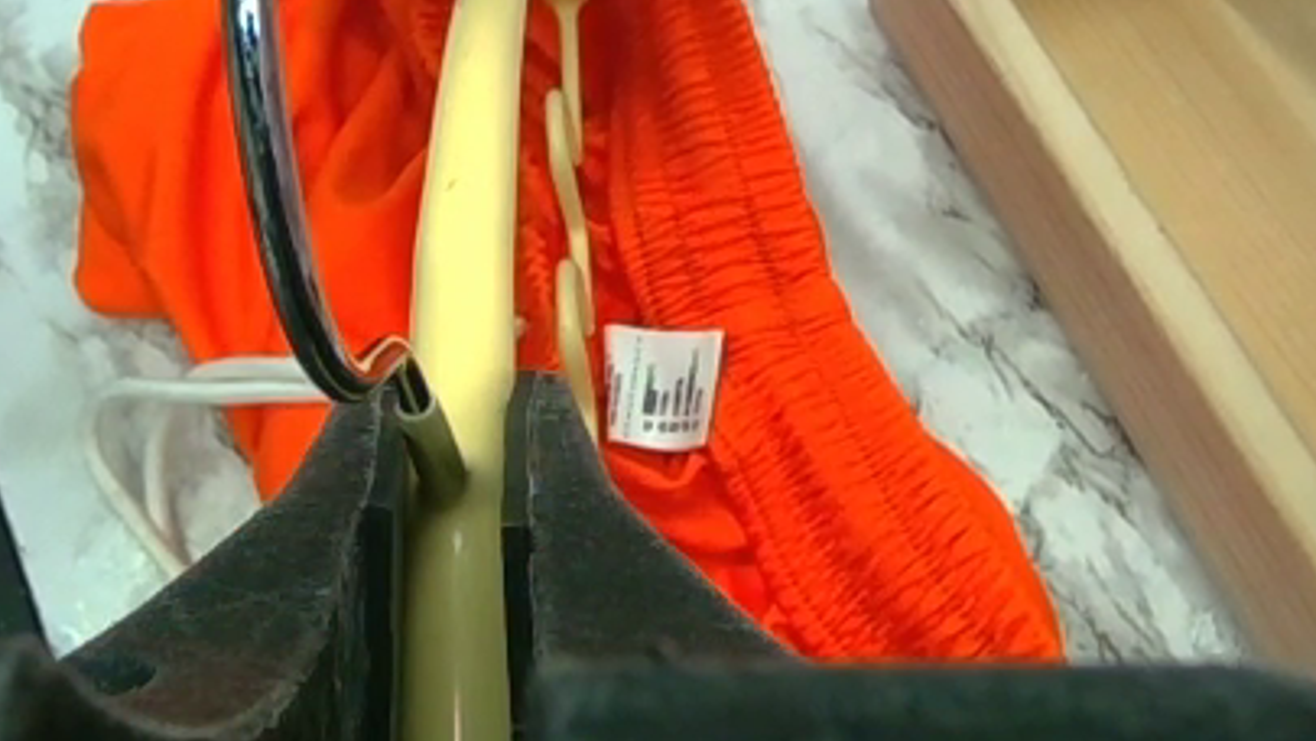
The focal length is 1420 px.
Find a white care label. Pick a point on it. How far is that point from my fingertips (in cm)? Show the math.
Where the fingertips would meet: at (477, 402), depth ≈ 14.9 cm
White care label: at (658, 362), depth ≈ 34.3 cm
Ahead = object depth - fingertip depth = 34.3 - 14.9 = 19.4 cm
Right of the fingertips ≈ 3.7 cm
Down from the fingertips ≈ 1.5 cm
Distance = √(ahead² + right² + down²) = √(19.4² + 3.7² + 1.5²) = 19.8 cm
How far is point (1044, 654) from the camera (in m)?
0.298
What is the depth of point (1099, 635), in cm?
36.1
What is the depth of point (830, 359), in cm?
33.1
